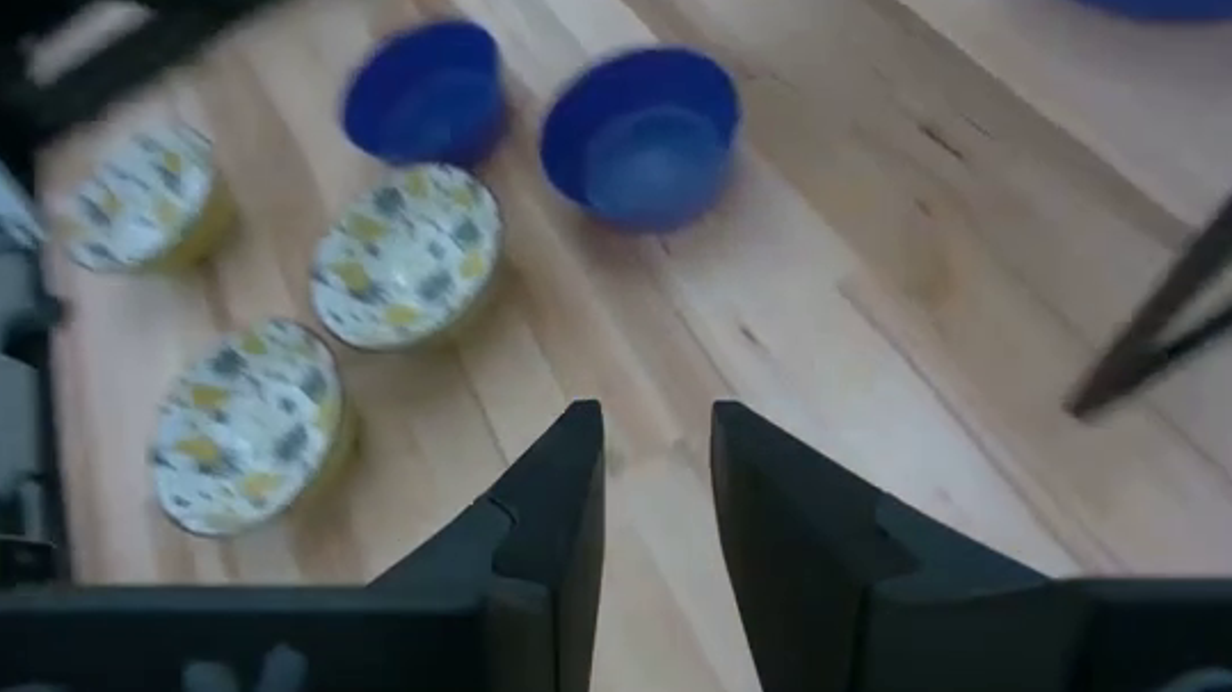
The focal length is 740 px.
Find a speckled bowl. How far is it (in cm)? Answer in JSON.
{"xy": [142, 218], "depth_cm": 55.6}
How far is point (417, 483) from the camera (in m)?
0.418
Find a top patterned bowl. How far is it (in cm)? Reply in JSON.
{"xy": [408, 252], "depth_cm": 47.6}
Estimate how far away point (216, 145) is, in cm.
61.7
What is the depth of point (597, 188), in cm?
47.5
